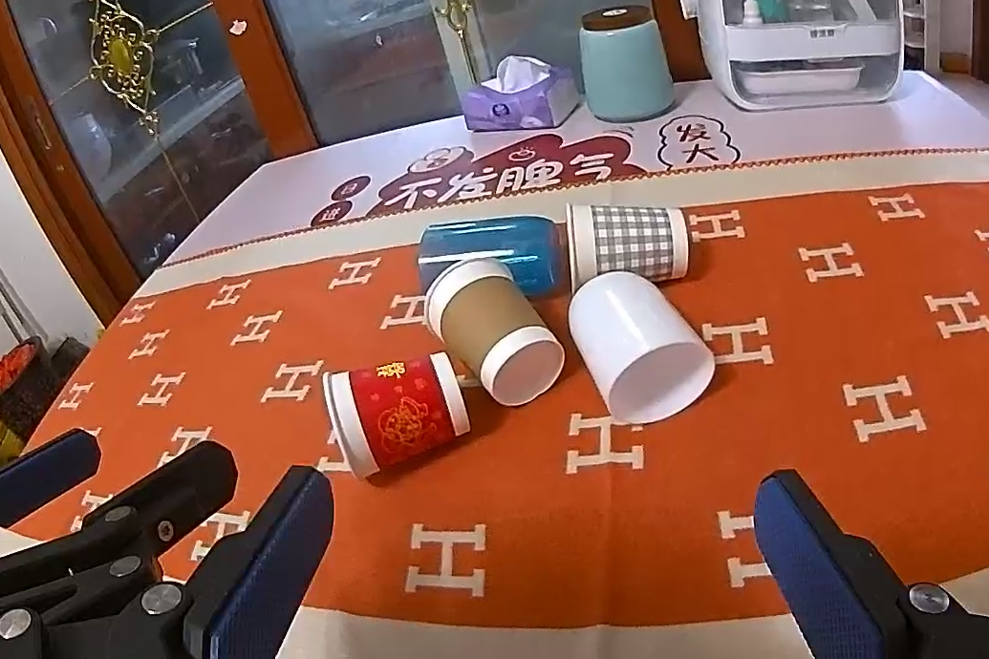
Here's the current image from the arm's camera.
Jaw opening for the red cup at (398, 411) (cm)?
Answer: 8.3 cm.
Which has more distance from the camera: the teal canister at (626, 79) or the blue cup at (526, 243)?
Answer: The teal canister.
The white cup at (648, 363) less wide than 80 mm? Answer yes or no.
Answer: Yes.
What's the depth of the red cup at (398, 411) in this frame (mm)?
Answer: 351 mm.
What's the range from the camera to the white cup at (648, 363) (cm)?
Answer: 33.9 cm.
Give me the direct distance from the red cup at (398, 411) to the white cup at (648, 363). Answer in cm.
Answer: 15.4 cm.
